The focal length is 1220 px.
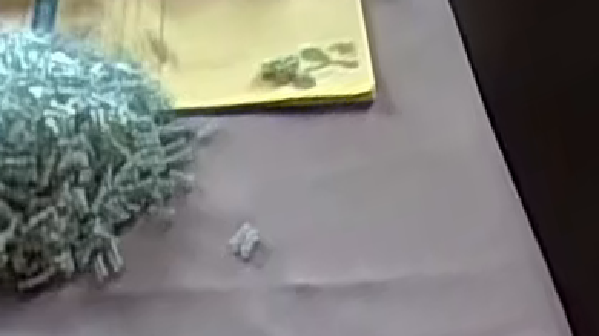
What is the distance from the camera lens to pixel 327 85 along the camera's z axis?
61.5 cm

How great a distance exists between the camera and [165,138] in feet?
1.900

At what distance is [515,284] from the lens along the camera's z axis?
51.1 cm

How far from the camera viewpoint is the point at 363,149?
0.568 m

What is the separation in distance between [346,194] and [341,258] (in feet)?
0.119

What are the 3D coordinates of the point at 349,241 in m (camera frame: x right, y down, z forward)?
(0.021, 0.032, 0.532)

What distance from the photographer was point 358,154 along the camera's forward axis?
565mm

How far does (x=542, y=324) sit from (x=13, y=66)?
0.888 feet

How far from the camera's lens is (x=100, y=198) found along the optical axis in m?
0.547

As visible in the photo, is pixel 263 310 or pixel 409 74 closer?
pixel 263 310

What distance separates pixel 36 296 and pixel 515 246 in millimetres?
205

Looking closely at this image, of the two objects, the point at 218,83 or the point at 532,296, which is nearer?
the point at 532,296

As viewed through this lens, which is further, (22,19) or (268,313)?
(22,19)

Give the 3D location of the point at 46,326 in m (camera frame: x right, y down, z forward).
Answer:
(-0.105, 0.066, 0.506)

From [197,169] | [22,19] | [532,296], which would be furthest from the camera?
[22,19]

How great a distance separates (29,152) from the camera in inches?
20.98

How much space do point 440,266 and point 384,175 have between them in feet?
0.183

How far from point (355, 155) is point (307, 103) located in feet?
0.180

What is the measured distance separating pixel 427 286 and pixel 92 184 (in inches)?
6.14

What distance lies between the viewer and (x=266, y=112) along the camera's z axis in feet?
1.980

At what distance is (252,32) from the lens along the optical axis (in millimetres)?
642

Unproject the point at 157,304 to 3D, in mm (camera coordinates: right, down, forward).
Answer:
(-60, 58, 513)

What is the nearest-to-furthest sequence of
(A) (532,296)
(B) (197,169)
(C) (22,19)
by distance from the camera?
(A) (532,296) → (B) (197,169) → (C) (22,19)
